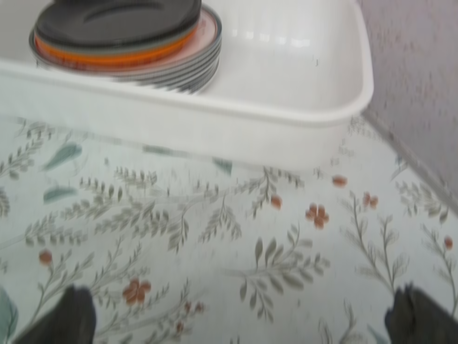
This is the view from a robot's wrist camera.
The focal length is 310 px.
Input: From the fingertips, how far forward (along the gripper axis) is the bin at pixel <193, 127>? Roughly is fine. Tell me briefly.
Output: Around 141mm forward.
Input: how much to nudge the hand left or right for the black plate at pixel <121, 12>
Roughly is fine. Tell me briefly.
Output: Maybe 128mm left.
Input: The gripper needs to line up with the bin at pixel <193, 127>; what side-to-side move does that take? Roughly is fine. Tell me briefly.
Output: Roughly 39mm left for the bin at pixel <193, 127>.
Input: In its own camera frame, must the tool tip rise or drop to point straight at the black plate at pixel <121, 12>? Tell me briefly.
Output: Up.
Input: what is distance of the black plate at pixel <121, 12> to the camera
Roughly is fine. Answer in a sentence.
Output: It's 320mm away.
